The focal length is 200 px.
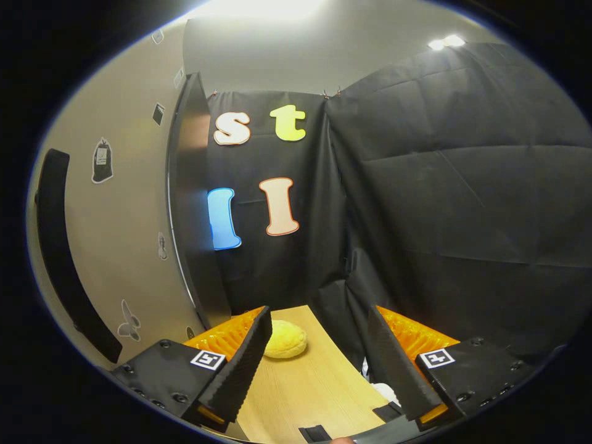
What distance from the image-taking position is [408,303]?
59.8 centimetres

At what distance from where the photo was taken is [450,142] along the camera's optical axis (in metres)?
0.39

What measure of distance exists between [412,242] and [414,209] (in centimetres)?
12.6

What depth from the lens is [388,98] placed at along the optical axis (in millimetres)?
537

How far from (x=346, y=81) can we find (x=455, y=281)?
1.27 metres

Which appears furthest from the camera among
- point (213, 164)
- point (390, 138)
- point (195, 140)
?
point (213, 164)

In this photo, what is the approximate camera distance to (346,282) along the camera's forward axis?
90.3cm

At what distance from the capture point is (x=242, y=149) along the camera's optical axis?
2.660 feet

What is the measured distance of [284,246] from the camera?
898mm

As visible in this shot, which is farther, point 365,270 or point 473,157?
point 365,270

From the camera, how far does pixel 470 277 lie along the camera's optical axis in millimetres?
369

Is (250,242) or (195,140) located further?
(250,242)

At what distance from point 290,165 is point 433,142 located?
0.61 meters

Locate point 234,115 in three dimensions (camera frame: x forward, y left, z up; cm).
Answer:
(78.1, 31.2, 57.6)

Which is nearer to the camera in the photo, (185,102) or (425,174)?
(185,102)

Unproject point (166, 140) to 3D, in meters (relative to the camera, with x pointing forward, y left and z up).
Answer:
(0.269, 0.239, 0.165)

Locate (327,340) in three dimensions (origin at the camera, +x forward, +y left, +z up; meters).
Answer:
(0.544, -0.094, -0.453)

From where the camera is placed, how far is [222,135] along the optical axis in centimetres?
77.6

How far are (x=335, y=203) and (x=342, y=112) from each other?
0.51m

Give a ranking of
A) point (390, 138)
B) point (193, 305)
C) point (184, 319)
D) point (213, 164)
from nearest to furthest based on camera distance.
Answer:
1. point (184, 319)
2. point (193, 305)
3. point (390, 138)
4. point (213, 164)

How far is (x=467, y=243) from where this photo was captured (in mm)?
385

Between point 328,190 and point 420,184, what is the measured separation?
462 millimetres

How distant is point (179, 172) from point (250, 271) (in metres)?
0.65
